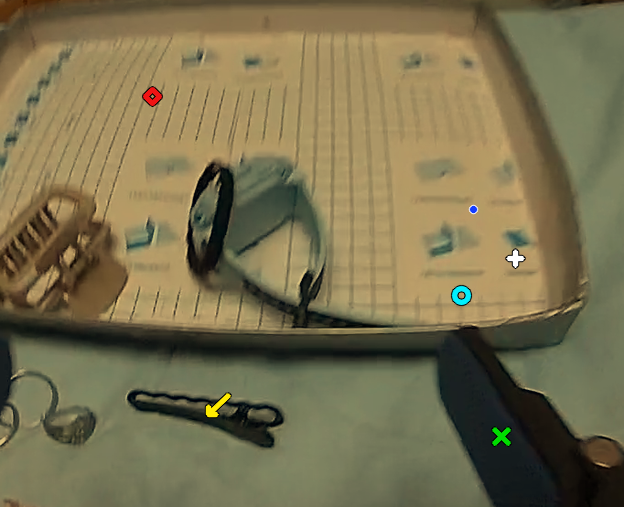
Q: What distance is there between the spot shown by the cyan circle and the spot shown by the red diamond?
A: 22.2 centimetres
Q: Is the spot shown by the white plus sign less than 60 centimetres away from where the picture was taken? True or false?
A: true
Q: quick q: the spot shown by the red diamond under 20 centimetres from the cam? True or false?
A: false
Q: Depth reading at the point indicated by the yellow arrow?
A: 20.0 centimetres
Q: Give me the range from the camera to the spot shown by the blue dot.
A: 28.0 centimetres
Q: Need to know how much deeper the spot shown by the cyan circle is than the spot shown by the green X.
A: 16.3 centimetres
